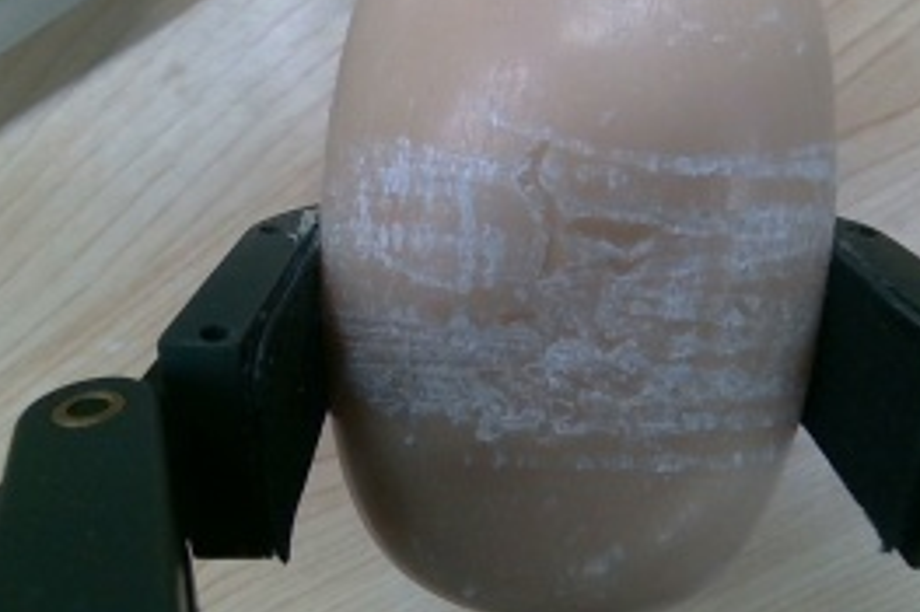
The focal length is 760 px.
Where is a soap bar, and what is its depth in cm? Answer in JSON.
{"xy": [578, 159], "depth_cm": 6.1}
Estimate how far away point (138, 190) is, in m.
0.140
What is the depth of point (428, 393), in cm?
7.0
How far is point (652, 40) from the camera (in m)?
0.061
